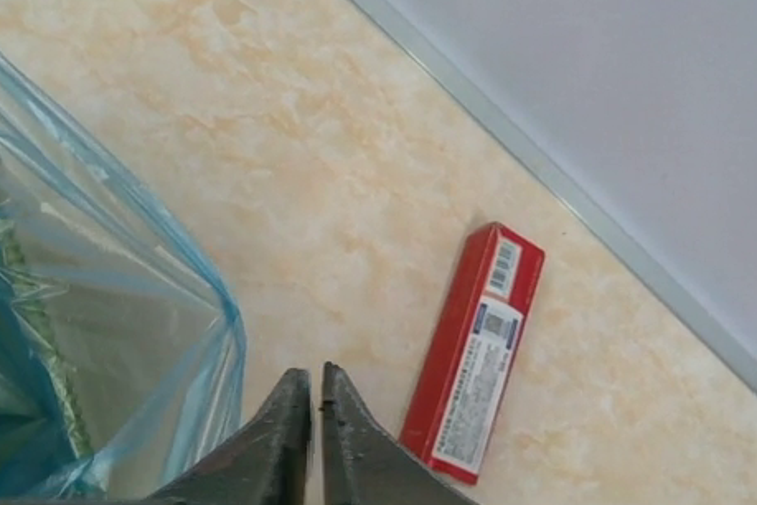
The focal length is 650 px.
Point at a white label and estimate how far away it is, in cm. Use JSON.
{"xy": [469, 416], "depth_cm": 43.6}
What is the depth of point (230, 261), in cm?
47.0
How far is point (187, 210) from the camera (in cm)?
47.0
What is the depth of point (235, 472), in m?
0.086
